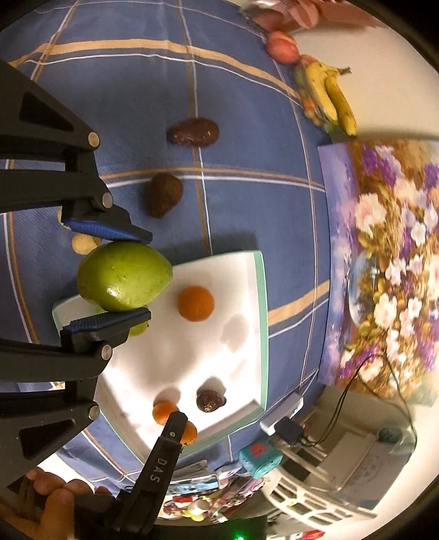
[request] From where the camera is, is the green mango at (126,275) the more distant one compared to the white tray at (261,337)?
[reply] no
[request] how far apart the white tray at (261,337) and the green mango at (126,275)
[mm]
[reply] 239
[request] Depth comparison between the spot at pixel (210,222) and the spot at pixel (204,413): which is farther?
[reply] spot at pixel (204,413)
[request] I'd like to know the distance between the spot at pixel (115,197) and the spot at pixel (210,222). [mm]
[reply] 109
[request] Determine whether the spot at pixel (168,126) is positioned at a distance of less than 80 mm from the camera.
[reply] no
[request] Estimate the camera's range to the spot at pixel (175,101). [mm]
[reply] 186
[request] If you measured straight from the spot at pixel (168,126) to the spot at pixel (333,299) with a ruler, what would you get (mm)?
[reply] 449
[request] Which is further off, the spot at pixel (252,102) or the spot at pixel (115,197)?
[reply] spot at pixel (252,102)
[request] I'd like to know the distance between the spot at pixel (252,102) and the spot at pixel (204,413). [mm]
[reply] 496
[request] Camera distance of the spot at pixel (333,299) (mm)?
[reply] 393
